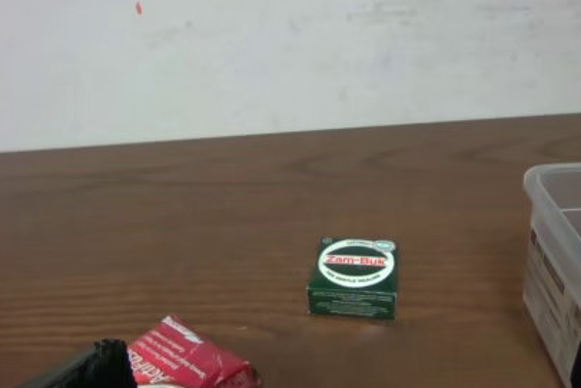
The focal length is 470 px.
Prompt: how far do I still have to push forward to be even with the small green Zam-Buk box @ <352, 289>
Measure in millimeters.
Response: Close to 189 millimeters.

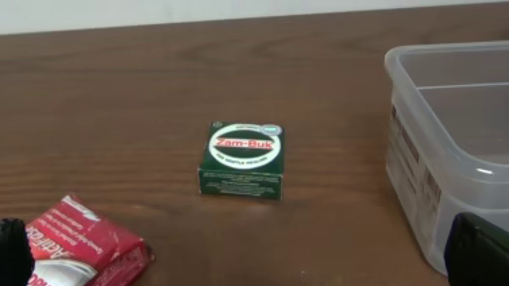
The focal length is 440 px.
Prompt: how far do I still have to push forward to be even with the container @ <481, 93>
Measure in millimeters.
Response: Close to 218 millimeters.

